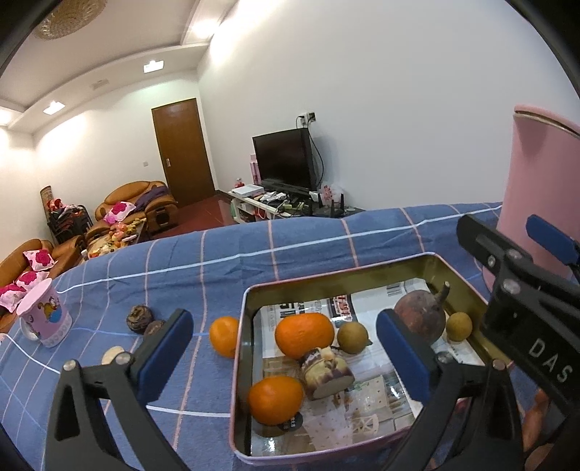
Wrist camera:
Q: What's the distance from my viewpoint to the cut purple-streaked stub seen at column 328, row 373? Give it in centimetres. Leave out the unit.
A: 12.7
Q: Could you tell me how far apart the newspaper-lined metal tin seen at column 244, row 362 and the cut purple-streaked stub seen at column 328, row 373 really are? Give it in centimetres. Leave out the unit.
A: 6.1
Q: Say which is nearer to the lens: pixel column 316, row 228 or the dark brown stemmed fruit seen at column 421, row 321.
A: dark brown stemmed fruit seen at column 421, row 321
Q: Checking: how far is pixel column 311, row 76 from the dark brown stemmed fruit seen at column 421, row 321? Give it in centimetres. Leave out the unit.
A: 164.1
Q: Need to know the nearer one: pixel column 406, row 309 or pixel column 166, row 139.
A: pixel column 406, row 309
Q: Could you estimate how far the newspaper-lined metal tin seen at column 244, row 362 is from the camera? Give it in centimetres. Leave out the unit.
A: 14.4
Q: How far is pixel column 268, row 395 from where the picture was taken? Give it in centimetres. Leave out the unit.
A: 11.8
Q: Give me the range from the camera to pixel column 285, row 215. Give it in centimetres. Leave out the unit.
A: 142.6
